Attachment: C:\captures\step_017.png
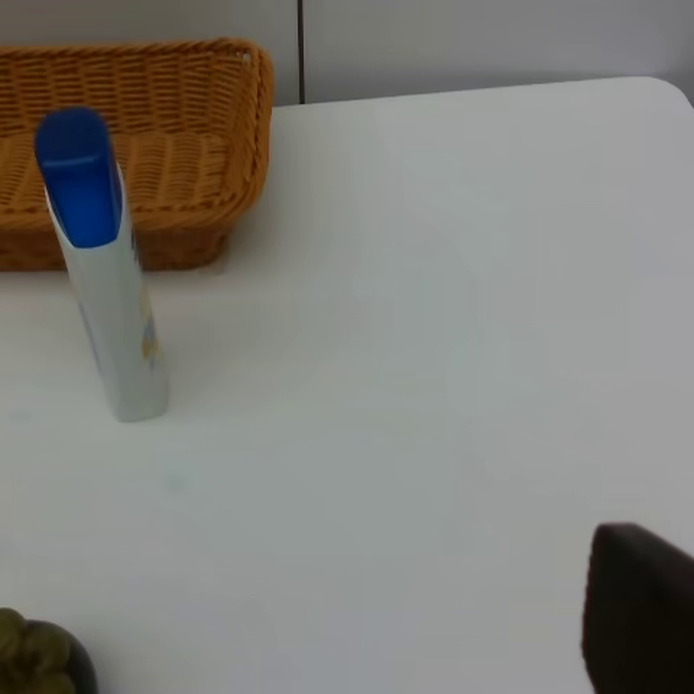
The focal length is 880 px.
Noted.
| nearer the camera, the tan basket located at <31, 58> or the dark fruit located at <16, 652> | the dark fruit |
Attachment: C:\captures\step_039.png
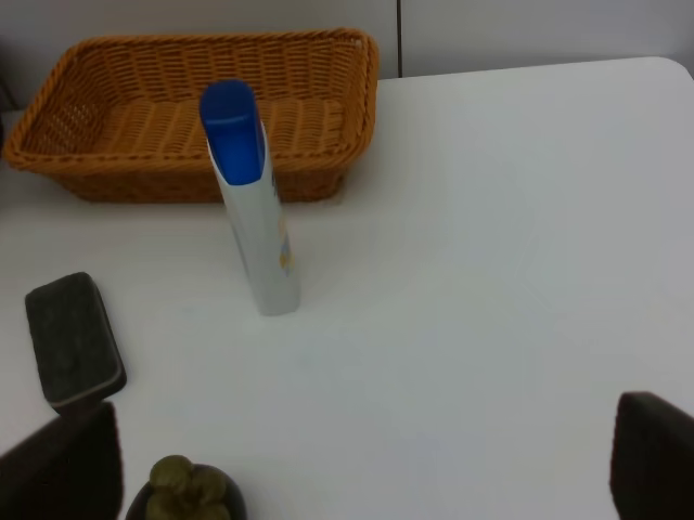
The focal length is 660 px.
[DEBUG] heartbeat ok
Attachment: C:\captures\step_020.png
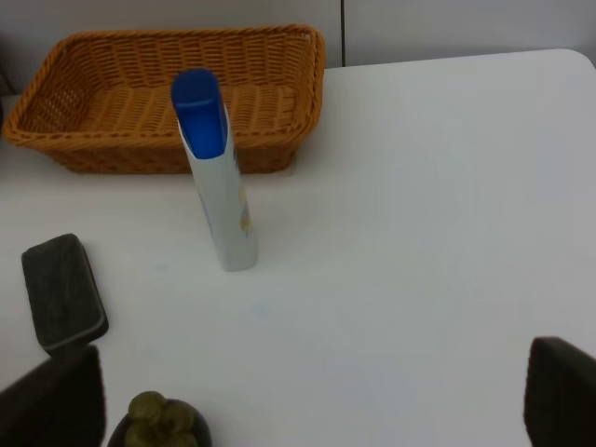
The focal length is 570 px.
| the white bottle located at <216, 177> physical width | 3.2 cm |
